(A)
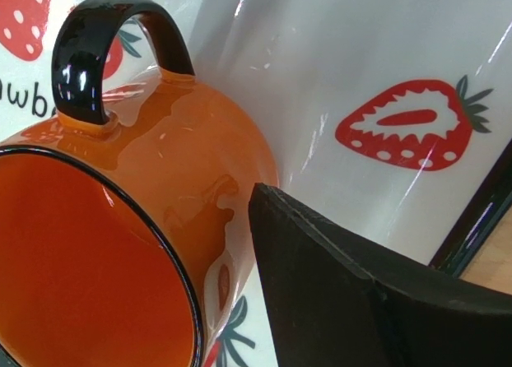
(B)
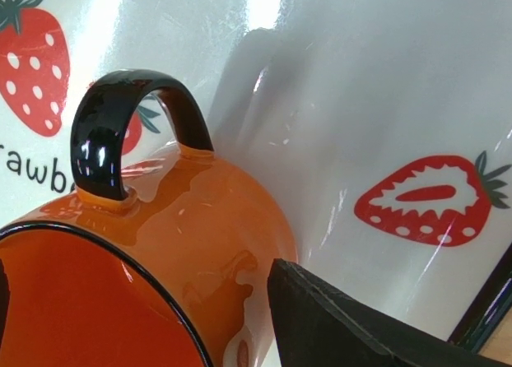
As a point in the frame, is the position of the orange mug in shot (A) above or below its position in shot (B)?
above

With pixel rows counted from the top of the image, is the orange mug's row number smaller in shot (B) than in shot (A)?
no

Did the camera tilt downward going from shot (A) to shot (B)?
no

